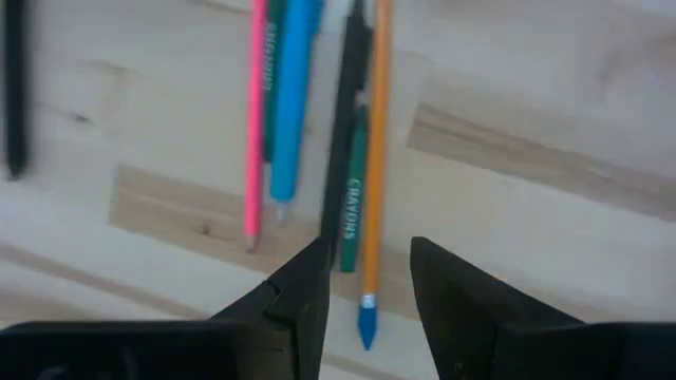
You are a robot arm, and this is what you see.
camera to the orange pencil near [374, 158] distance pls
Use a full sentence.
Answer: The camera depth at the orange pencil near [374, 158] is 17.2 cm.
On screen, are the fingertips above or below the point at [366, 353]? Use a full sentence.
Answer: The fingertips appear above the point at [366, 353] in the image.
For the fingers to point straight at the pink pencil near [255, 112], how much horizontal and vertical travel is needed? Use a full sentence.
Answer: In the wrist camera view, aligning the jaws with the pink pencil near [255, 112] takes a move of 5.3 cm to the left and 3.2 cm up.
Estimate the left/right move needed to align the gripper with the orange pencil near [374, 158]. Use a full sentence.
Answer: I need to move sideways to line up with the orange pencil near [374, 158], and the move is 0.7 cm to the right.
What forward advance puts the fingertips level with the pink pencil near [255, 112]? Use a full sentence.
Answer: In the pointing direction, the distance still to close between the jaws and the pink pencil near [255, 112] is 8.1 cm.
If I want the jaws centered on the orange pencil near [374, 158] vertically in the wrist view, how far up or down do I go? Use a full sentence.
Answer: The gripper-frame vertical offset from the gripper line to the orange pencil near [374, 158] comes out to 1.1 cm up.
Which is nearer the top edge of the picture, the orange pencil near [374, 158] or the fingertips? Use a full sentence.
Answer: The orange pencil near [374, 158] is closer to the top edge than the fingertips.
